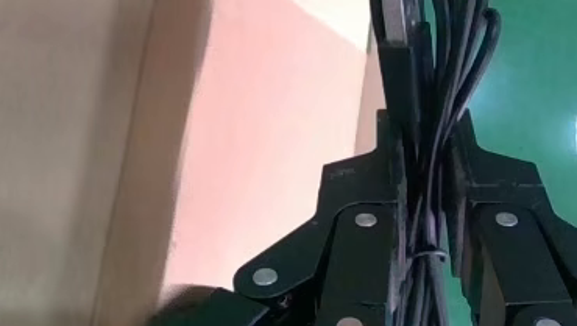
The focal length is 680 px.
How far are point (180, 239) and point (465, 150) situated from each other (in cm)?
26.2

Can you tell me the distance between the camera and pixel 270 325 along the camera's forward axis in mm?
101

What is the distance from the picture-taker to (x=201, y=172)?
386 mm

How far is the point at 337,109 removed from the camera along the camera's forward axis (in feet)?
1.58

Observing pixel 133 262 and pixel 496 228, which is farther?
pixel 133 262

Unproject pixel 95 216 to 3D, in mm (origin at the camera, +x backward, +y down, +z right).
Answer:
(-392, 28, -103)

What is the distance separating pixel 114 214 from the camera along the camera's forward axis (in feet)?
1.30

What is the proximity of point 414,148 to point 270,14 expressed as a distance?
0.30 m

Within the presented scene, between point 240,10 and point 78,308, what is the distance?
0.615ft

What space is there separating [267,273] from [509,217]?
41mm

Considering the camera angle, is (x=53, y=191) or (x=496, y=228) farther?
(x=53, y=191)

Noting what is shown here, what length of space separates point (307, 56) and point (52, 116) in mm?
163

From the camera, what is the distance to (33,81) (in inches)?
14.76

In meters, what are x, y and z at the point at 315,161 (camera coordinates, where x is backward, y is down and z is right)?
(-0.465, -0.001, 0.020)

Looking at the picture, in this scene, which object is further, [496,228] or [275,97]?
[275,97]

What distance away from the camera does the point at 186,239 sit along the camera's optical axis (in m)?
0.38

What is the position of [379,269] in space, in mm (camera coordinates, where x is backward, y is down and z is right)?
(-101, 16, 14)

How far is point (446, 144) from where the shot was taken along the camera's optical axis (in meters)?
0.14

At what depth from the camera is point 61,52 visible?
1.259 feet

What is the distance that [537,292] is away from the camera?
0.09m

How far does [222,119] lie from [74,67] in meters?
0.08
